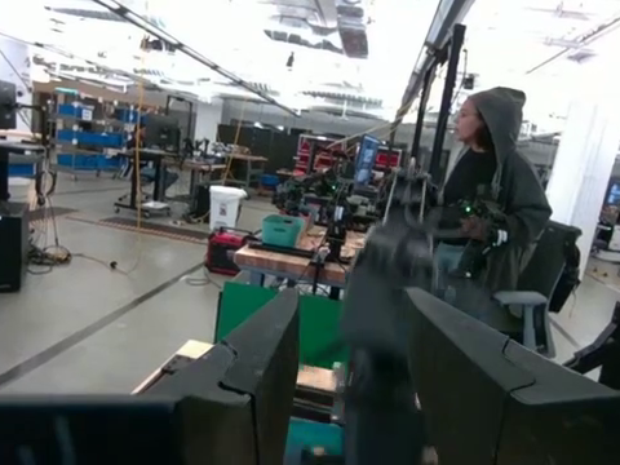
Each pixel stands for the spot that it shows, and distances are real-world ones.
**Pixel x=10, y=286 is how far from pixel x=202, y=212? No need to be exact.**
9ft

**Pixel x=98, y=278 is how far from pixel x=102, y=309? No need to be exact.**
2ft

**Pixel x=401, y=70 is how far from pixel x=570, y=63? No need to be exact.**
6ft

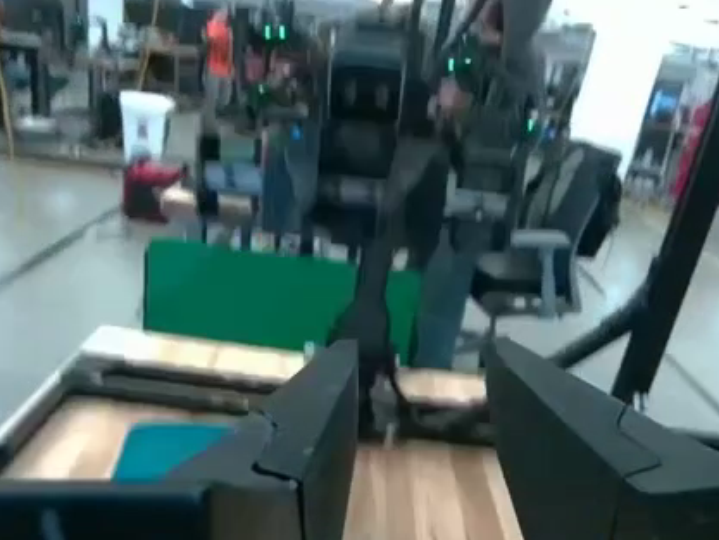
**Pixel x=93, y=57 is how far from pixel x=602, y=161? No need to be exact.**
15ft

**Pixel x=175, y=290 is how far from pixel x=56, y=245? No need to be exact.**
7ft

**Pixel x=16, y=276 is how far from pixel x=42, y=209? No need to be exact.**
4ft

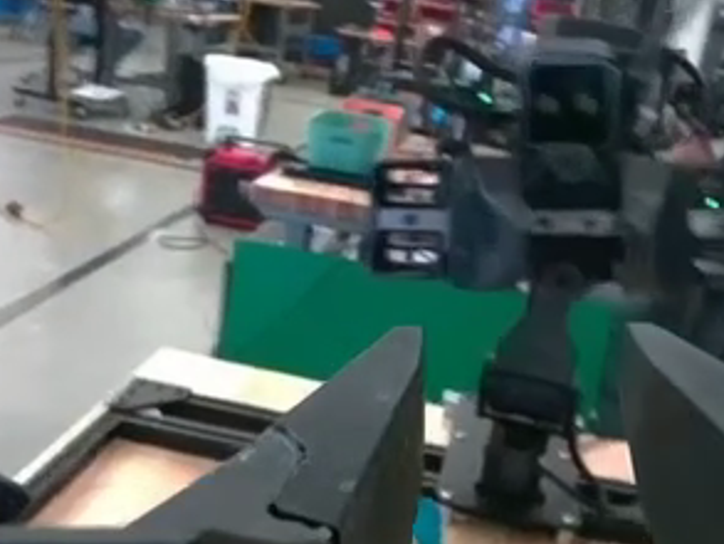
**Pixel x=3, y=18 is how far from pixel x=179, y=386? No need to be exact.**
19ft

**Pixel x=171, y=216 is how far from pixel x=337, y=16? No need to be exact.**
6ft

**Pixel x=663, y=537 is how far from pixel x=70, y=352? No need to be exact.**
10ft

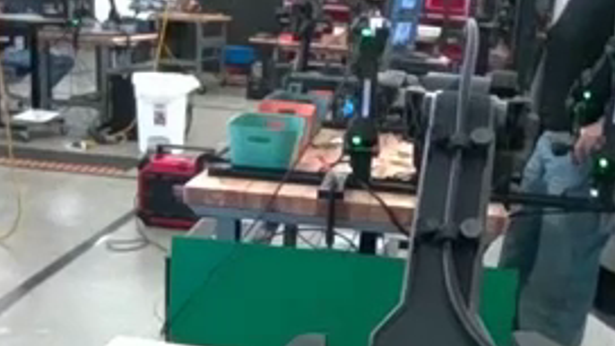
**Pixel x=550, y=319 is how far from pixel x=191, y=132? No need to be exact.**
13ft

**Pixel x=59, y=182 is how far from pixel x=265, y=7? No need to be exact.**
6ft

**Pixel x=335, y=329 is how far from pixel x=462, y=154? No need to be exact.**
5ft

